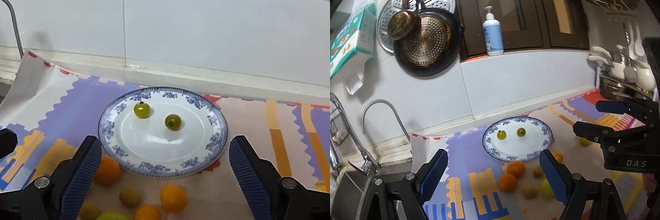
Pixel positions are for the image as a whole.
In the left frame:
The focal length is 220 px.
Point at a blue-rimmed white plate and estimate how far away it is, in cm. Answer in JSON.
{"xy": [162, 166], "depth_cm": 29.2}
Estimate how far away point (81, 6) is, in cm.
42.8
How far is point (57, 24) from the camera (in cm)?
46.1
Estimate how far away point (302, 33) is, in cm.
35.9
